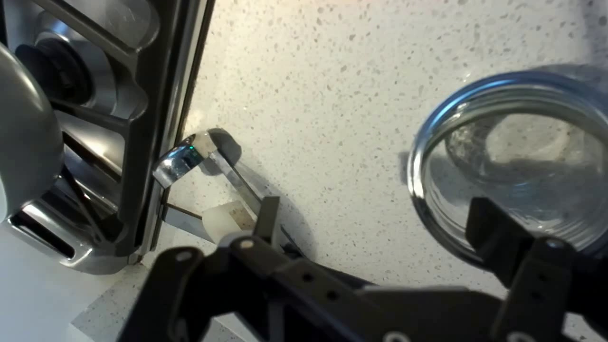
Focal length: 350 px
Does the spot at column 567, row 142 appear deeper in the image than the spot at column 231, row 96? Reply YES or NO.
NO

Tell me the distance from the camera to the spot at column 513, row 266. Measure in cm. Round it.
13

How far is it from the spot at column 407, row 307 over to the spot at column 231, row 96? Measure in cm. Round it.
22

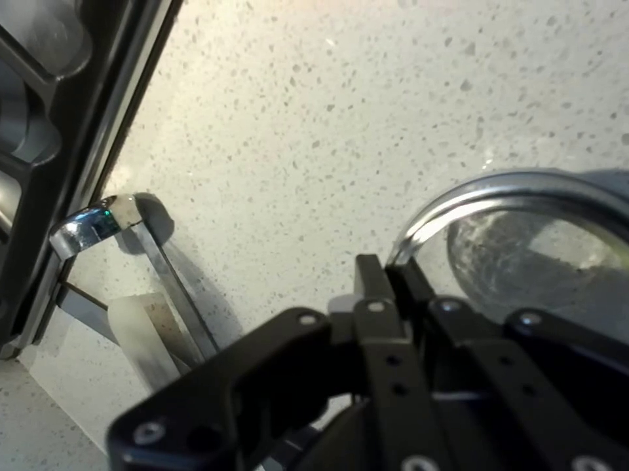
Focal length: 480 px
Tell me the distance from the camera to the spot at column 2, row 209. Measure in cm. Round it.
39

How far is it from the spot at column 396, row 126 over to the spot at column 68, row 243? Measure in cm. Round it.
19

